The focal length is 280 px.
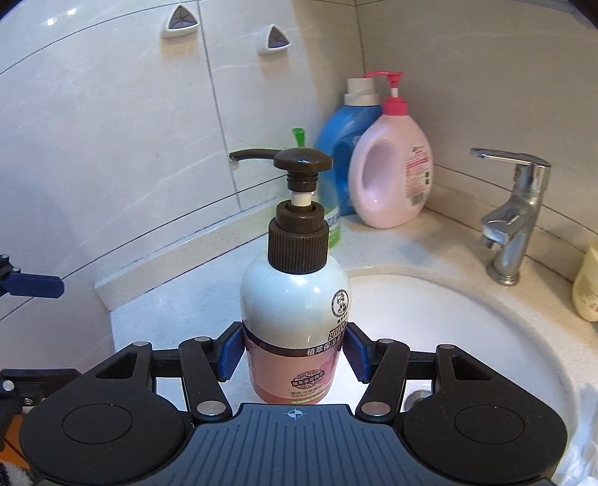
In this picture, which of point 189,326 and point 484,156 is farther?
point 189,326

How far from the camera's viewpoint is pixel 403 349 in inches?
3.60

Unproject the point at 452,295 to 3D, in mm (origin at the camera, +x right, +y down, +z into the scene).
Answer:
(205, 44, 323)

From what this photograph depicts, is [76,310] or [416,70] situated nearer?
[76,310]

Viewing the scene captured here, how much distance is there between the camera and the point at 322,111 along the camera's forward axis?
42.2 cm

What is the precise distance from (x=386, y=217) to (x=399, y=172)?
0.073m

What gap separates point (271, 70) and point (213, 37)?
0.336ft

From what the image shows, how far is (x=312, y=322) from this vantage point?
10.8cm

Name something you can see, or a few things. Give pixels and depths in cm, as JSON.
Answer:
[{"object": "chrome faucet", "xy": [512, 220], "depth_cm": 20.4}]

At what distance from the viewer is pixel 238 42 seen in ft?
0.961

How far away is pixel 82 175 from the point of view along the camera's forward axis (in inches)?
10.28

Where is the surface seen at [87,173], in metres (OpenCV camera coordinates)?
(-0.257, -0.108, 0.264)

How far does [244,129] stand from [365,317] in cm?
31.7

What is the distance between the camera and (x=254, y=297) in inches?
4.45

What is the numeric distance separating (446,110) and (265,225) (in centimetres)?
34.9

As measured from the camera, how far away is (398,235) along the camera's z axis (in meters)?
0.402

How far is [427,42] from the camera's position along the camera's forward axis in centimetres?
30.0

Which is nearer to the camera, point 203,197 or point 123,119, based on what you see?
point 123,119
